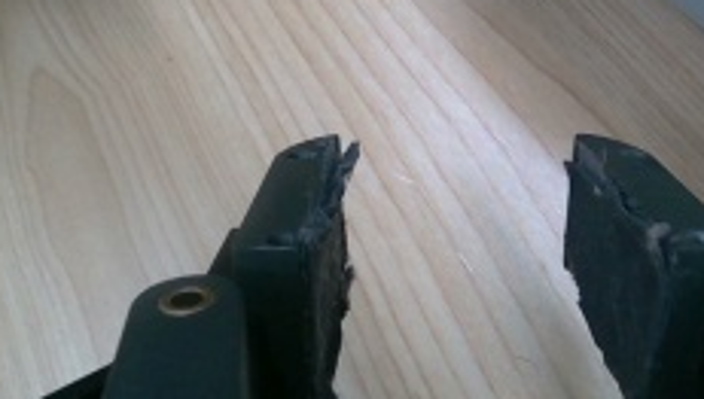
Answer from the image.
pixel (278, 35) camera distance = 19.2 cm
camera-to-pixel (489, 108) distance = 16.4 cm
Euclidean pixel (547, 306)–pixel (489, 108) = 5.1 cm
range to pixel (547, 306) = 14.4 cm
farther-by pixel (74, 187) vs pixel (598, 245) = 10.6 cm
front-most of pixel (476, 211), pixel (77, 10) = pixel (476, 211)
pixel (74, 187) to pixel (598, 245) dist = 15.5 cm
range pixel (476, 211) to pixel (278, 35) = 8.0 cm
